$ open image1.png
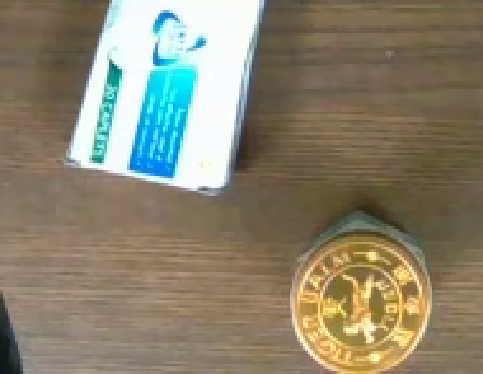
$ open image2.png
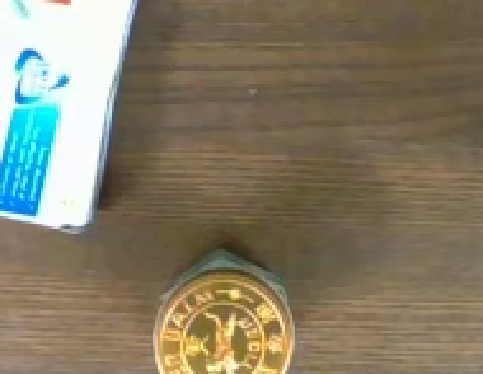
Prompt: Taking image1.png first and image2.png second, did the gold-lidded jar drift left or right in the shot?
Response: left

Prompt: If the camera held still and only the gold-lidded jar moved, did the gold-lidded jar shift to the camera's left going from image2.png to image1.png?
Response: no

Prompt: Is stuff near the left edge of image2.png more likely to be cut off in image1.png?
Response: no

